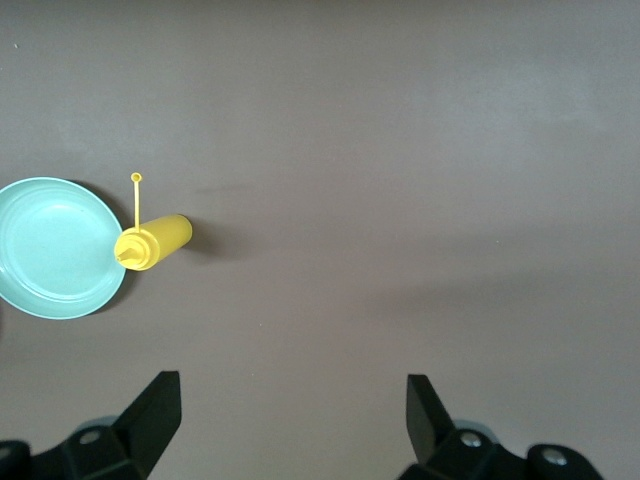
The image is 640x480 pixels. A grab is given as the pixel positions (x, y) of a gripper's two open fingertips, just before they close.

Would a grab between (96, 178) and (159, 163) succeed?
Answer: No

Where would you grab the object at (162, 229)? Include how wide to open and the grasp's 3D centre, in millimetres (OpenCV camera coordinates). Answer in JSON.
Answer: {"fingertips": [[128, 284], [149, 218]], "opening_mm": 77, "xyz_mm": [-198, 11, 414]}

